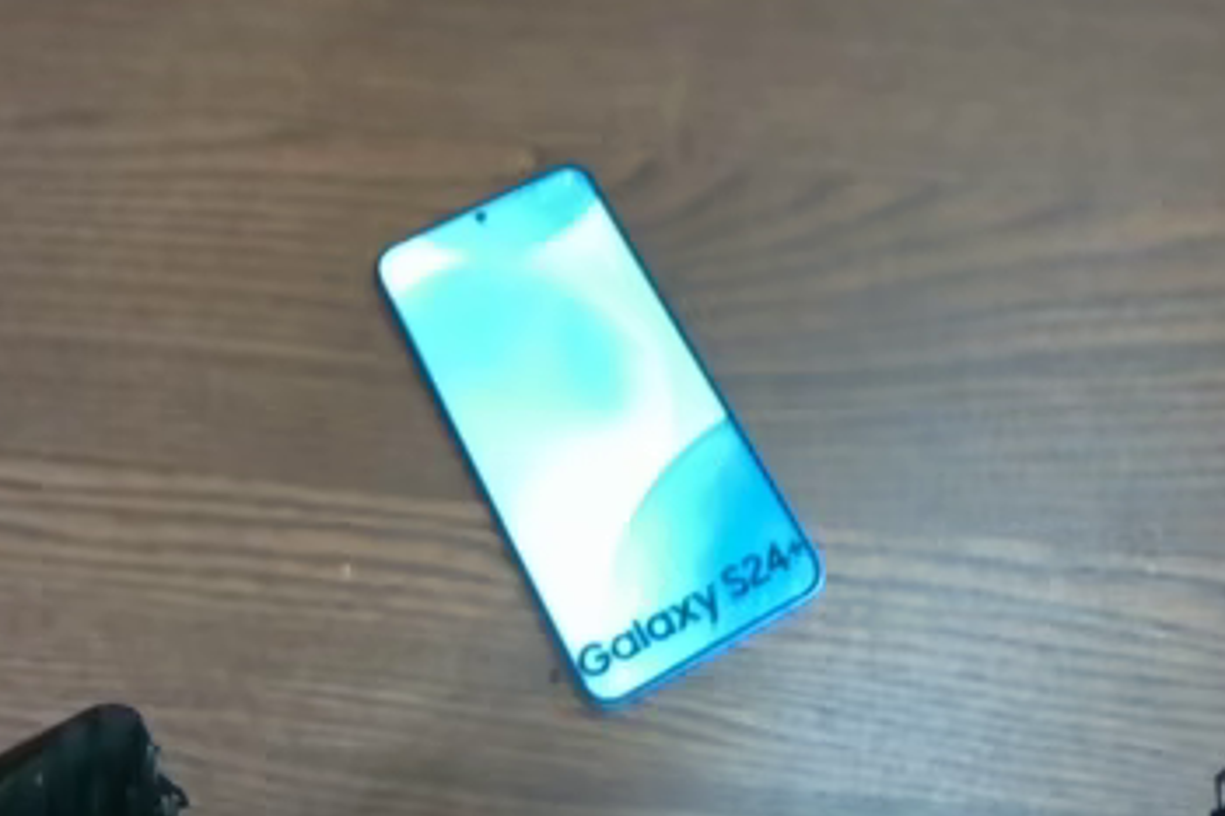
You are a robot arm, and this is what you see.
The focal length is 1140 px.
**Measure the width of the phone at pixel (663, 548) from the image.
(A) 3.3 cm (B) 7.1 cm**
(B)

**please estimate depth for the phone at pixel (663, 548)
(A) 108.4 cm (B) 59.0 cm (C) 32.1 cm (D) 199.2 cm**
(C)

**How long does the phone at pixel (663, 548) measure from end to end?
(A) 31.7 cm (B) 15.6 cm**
(B)

